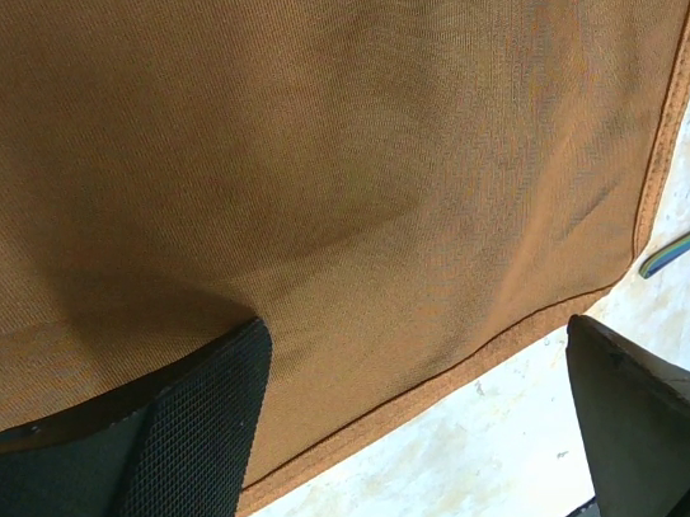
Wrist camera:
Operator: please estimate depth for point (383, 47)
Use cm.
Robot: About 13.4 cm from the camera.
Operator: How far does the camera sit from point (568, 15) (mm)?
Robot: Close to 157 mm.
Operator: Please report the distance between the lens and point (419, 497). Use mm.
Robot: The depth is 243 mm.
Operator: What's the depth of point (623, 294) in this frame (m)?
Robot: I'd estimate 0.252 m.
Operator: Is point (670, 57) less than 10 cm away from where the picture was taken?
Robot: No.
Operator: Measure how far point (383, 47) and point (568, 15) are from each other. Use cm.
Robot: It's about 6.5 cm.
